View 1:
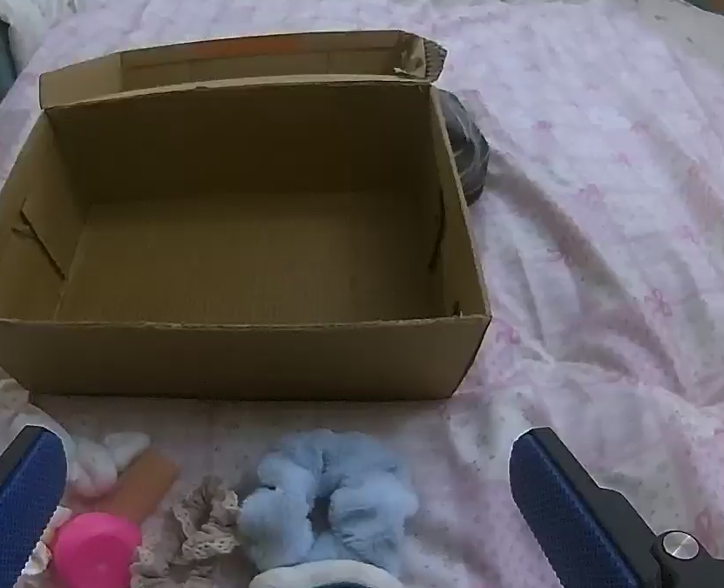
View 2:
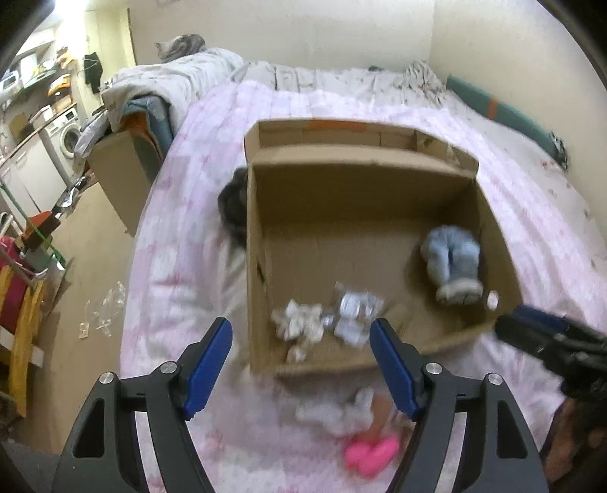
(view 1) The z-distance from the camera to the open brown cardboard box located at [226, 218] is 40 cm.
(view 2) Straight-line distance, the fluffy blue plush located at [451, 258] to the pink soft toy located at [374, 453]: 24 cm.
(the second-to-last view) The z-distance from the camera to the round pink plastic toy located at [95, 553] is 21 cm.
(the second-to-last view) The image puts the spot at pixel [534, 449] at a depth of 10 cm.
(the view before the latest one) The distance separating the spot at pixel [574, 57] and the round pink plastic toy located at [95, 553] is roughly 82 cm.
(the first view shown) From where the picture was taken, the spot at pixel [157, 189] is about 40 cm away.
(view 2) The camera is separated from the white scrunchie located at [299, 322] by 23 cm.
